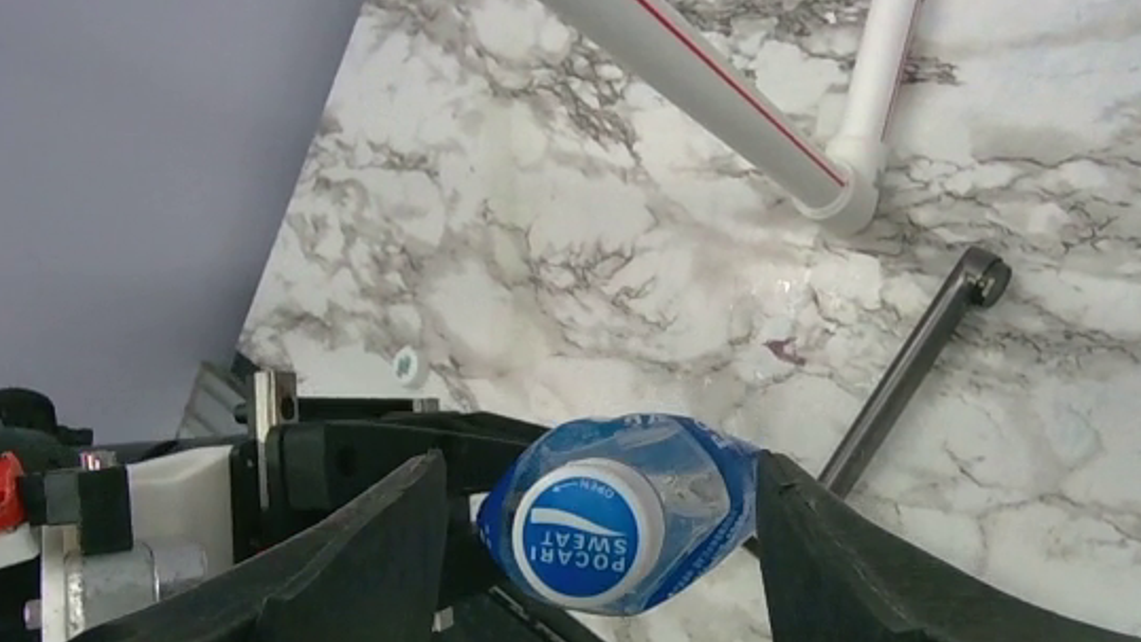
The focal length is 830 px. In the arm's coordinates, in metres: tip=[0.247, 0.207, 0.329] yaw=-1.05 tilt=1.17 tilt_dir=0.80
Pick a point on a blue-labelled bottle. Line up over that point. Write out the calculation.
Blue-labelled bottle: pixel (612, 513)
Where the gripper would land: (976, 513)
Offset right in the image ≈ -0.012 m
Offset up in the image ≈ -0.007 m
Image right, in the arm's axes = (cos(yaw), sin(yaw)) = (cos(-1.05), sin(-1.05)) = (0.498, -0.867)
Image up, in the arm's axes = (-sin(yaw), cos(yaw)) = (0.867, 0.498)
Move = offset right * image right + offset up * image up = -0.012 * (0.498, -0.867) + (-0.007) * (0.867, 0.498) = (-0.012, 0.007) m
New position = tip + move = (0.247, 0.207) + (-0.012, 0.007) = (0.235, 0.214) m
Distance to move = sqrt((-0.012)^2 + 0.007^2) = 0.014 m
Lined up before moving (within 0.02 m)? 0.014 < 0.02, so yes
